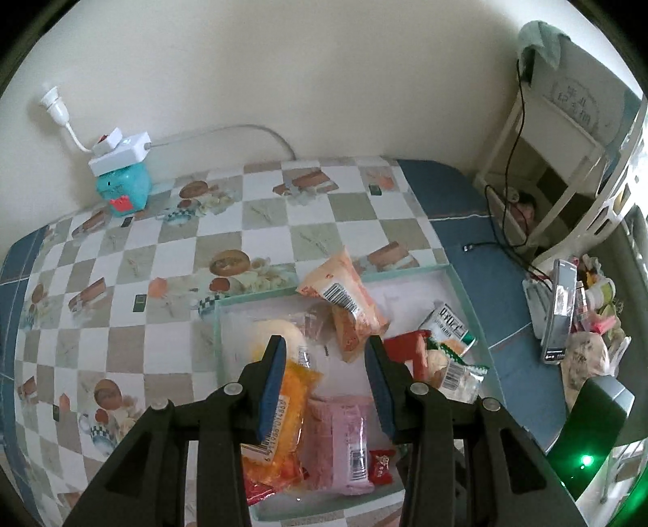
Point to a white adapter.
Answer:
[121,155]

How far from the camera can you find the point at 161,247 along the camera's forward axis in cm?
29.8

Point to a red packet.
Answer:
(405, 347)

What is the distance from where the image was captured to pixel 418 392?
7.6 cm

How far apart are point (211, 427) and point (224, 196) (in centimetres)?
36.6

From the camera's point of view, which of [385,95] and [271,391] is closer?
[271,391]

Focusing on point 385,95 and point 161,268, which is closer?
point 161,268

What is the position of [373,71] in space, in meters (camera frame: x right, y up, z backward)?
(0.079, 0.327, -0.286)

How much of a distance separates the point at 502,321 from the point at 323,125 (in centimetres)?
42.3

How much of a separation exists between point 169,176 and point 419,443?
19.38 inches

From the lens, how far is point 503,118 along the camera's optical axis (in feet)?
1.203

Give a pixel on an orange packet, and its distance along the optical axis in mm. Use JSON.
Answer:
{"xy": [344, 308], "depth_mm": 230}

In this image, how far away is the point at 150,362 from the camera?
0.223 metres

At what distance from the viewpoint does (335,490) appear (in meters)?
0.164

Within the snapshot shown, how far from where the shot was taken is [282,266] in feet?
0.993

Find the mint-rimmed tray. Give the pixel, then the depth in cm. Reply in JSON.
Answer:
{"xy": [259, 298], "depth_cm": 25.5}

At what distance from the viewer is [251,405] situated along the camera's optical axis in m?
0.071

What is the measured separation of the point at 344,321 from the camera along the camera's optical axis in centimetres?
23.9

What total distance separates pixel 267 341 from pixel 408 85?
1.451 feet

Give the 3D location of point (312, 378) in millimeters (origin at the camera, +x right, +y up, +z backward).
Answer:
(-7, -73, -174)

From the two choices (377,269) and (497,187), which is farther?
(497,187)
